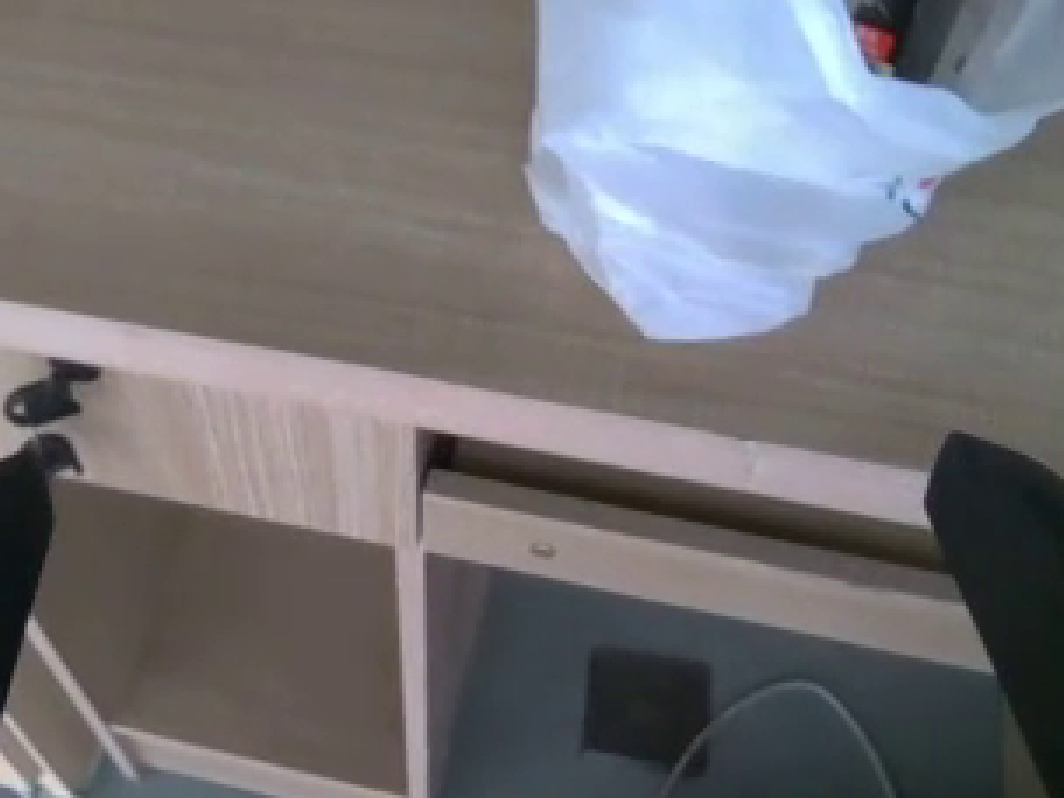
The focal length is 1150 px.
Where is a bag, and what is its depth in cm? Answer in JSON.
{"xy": [729, 124], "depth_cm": 31.9}
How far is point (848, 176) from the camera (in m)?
0.33
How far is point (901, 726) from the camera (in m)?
1.03
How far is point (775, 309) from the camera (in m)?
0.36
